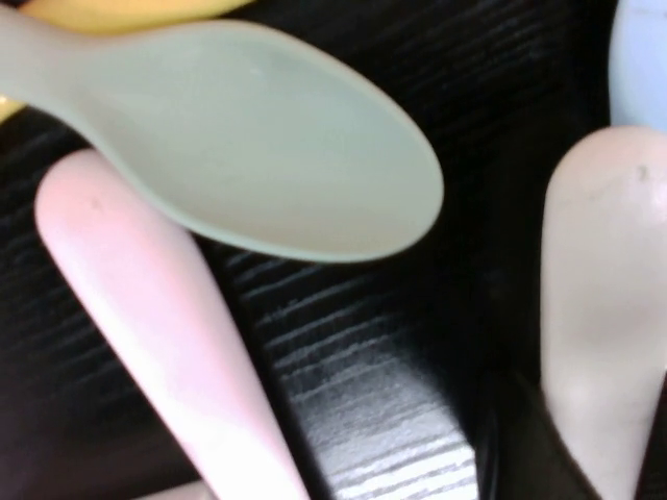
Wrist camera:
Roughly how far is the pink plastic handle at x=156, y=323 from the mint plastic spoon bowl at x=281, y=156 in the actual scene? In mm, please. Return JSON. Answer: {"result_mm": 35}
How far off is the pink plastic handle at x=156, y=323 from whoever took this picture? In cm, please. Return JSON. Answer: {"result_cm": 10.6}
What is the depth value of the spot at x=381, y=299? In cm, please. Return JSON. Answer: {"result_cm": 11.2}
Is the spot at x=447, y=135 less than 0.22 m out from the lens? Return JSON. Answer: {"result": true}
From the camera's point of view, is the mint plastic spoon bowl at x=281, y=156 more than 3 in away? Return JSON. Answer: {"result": true}
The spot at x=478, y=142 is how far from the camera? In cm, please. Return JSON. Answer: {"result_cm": 10.3}
